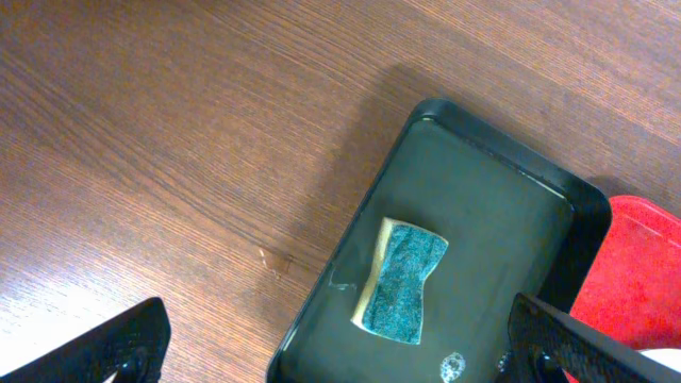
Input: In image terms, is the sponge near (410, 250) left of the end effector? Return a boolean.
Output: false
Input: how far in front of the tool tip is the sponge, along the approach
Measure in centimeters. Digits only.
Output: 15.8
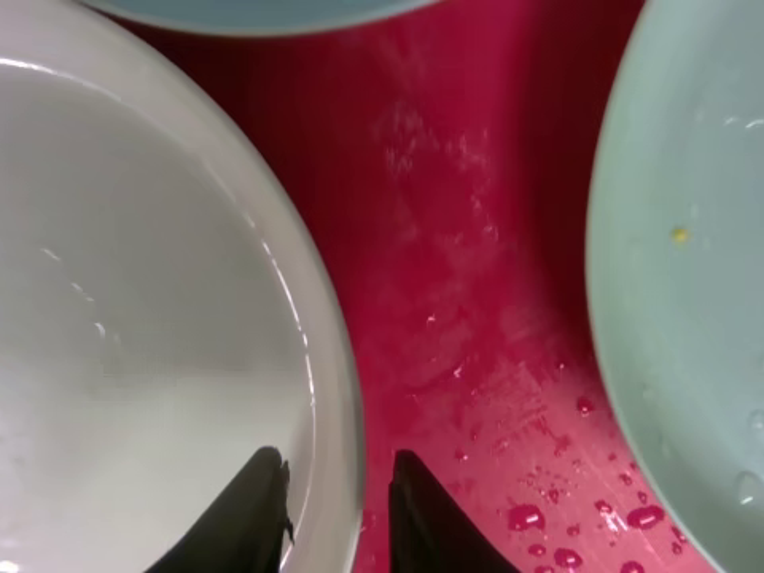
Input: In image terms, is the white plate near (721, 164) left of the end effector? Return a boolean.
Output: false
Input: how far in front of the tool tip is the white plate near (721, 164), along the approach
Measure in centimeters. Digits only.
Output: 2.7
